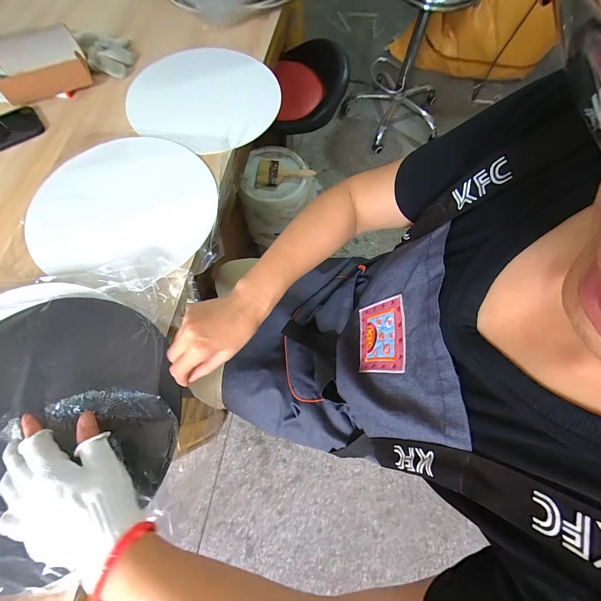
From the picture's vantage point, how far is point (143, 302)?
0.367 metres

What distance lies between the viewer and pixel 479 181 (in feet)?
0.737

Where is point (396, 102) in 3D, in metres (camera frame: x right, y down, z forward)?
(0.536, -1.105, 1.510)

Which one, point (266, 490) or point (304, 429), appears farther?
point (266, 490)

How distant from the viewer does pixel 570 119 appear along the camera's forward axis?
178mm

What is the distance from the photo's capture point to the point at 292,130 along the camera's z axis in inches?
37.15

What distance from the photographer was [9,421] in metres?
0.312

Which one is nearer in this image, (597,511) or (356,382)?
(597,511)

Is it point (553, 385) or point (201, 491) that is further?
point (201, 491)

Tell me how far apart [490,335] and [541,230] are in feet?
0.259

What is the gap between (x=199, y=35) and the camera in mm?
658

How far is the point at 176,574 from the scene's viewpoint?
0.723 ft

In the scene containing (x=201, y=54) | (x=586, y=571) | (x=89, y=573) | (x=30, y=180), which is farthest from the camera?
(x=201, y=54)

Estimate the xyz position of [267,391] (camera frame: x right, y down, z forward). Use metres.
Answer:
(-0.062, 0.167, 0.500)

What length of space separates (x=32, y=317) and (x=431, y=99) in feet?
6.701

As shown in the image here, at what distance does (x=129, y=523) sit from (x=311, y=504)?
3.183 feet

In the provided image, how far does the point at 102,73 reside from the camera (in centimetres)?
56.0

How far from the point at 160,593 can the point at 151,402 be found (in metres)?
0.155

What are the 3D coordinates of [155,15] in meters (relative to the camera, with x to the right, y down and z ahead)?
(-0.355, -0.696, 0.662)

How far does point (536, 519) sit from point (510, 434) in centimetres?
4.5

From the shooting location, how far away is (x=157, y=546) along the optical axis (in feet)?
0.762

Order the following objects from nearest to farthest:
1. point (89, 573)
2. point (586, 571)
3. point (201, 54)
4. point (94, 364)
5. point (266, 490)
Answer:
point (586, 571) → point (89, 573) → point (94, 364) → point (201, 54) → point (266, 490)

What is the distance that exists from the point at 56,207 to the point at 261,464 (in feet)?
3.320
